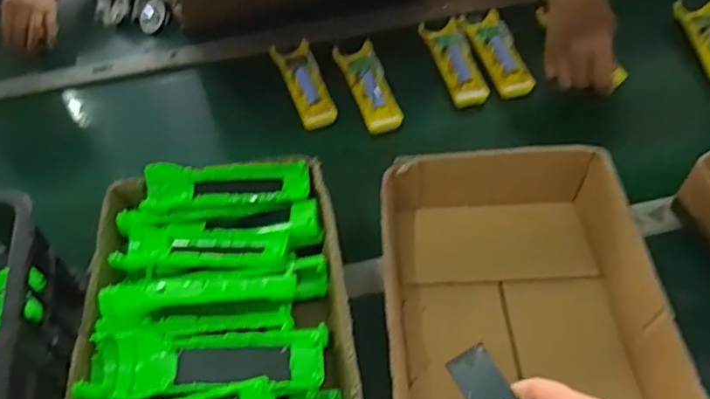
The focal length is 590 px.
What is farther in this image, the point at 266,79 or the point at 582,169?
the point at 266,79

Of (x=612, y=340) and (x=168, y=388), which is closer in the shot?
(x=168, y=388)

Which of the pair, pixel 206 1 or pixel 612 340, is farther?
pixel 206 1

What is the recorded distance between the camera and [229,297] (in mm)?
486

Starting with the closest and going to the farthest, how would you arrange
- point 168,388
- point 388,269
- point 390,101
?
1. point 168,388
2. point 388,269
3. point 390,101

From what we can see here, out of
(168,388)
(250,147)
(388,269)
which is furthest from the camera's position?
(250,147)

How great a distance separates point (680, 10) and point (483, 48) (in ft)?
0.985

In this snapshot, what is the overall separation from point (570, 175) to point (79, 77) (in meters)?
0.711

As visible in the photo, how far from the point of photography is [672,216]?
65.1 cm

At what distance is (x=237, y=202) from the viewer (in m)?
0.580

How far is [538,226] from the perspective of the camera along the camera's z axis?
640 mm

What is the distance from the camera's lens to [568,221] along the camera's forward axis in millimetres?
638

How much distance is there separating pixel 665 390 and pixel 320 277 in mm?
307

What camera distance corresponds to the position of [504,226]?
25.30 inches

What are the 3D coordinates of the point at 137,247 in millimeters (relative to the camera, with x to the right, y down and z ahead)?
(-220, 48, 579)

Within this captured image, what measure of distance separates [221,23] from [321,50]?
157 millimetres

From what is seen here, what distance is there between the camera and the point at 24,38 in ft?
2.946

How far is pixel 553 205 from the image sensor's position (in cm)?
65.3

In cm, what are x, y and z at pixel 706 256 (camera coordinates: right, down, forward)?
(35.4, 5.8, 61.0)

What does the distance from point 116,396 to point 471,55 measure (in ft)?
2.046

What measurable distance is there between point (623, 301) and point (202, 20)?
2.201 ft

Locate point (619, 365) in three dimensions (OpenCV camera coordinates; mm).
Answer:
(235, 148, 533)

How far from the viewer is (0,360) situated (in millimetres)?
416
